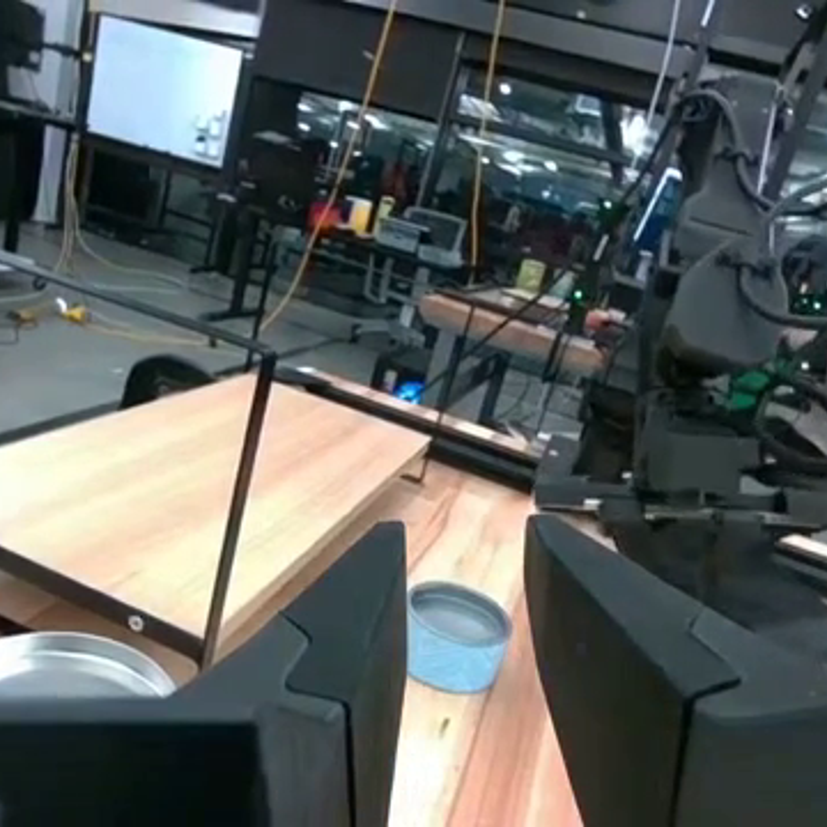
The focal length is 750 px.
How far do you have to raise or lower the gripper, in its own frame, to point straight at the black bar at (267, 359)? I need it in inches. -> 0.9 inches down.
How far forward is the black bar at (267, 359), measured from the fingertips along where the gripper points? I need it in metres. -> 0.189 metres.
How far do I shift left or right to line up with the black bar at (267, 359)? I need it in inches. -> 2.4 inches to the left.
